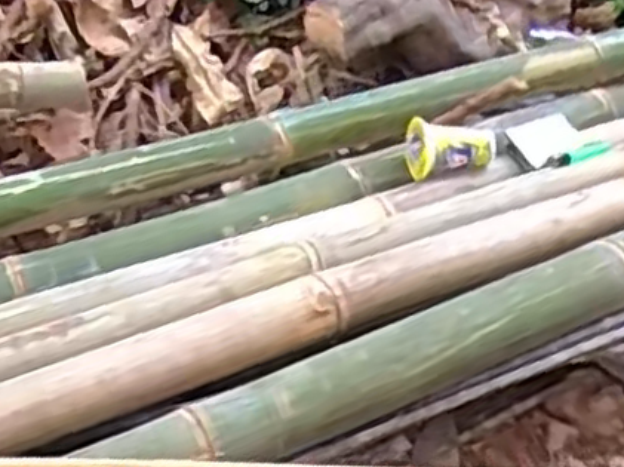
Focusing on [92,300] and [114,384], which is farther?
[92,300]

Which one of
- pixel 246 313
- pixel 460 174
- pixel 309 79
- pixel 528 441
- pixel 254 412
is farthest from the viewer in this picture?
pixel 309 79

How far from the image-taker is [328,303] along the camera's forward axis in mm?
900

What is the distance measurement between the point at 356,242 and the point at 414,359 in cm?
18.3

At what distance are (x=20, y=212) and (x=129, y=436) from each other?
34.5cm

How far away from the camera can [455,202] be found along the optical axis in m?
1.072

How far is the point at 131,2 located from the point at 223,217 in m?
0.407

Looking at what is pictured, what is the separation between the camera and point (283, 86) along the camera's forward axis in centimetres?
139.3

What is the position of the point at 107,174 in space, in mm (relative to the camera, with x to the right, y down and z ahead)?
(-232, -67, 1043)

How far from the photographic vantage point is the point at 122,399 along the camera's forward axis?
32.12 inches

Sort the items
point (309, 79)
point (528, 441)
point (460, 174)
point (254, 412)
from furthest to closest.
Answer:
point (309, 79)
point (460, 174)
point (528, 441)
point (254, 412)

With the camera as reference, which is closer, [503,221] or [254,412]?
[254,412]

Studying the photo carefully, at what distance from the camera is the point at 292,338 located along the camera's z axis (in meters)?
0.880

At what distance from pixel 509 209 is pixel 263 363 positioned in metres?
0.338

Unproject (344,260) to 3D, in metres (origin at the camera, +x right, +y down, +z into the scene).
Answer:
(0.031, 0.026, 0.954)

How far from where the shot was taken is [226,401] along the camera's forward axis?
802 mm

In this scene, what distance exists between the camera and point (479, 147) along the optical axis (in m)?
1.142

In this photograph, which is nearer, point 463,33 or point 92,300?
point 92,300

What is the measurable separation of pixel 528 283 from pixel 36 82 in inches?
23.78

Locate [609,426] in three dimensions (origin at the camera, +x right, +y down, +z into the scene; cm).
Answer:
(29.8, 19.3, 101.5)

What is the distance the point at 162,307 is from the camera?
0.891 meters

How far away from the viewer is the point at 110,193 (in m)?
1.051

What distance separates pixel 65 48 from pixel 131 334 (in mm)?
543
